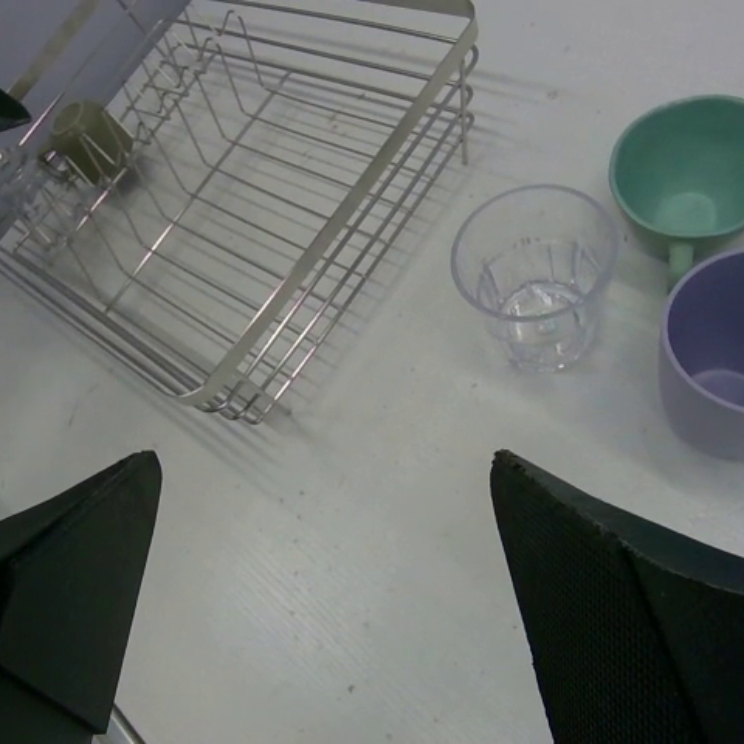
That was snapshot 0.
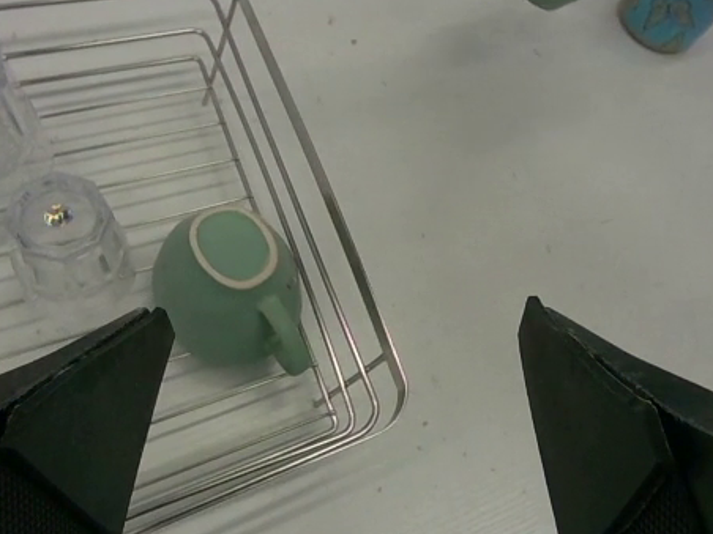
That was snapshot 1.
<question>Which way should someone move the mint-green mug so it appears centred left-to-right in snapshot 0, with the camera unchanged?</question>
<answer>left</answer>
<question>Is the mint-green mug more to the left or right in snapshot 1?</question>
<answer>left</answer>
